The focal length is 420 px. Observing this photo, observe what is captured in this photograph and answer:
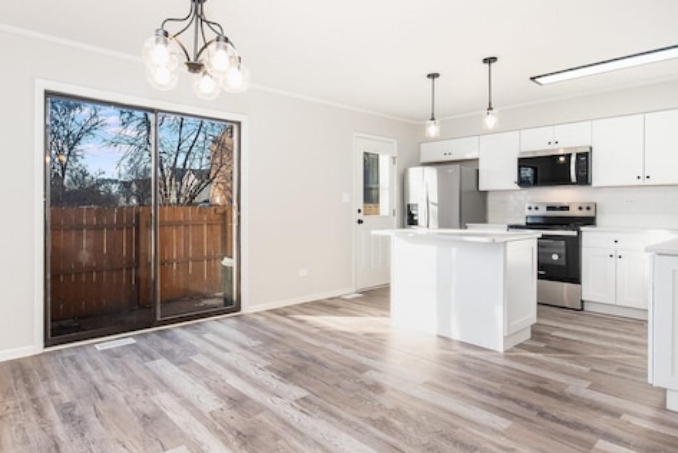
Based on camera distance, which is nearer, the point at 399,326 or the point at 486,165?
the point at 399,326

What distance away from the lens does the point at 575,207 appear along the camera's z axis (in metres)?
5.32

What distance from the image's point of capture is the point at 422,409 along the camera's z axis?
2495mm

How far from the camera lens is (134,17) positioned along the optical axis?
2.74 m

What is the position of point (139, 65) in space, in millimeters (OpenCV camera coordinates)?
(-1787, -1445, 3518)

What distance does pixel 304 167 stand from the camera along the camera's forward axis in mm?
4949

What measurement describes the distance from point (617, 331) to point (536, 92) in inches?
103

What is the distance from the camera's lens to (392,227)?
6.19m

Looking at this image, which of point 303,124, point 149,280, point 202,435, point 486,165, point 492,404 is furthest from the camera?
point 486,165

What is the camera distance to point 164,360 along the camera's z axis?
121 inches

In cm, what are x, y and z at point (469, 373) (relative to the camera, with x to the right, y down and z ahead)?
(86, 98, 303)

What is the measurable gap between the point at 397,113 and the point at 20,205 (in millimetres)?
4635

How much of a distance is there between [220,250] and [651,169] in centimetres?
459

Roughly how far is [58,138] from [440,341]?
3.57m

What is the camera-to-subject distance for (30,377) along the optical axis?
2.67 m

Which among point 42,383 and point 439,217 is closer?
point 42,383

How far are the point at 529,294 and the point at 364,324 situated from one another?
4.79 feet

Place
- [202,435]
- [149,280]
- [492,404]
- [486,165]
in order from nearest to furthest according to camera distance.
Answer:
[202,435] < [492,404] < [149,280] < [486,165]

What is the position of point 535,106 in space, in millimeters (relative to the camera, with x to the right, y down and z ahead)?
(2419, -1511, 5444)

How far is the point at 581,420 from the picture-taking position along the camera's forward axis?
2446 mm

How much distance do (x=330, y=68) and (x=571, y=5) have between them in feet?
6.43

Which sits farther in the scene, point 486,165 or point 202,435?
point 486,165

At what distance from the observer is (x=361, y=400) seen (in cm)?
257
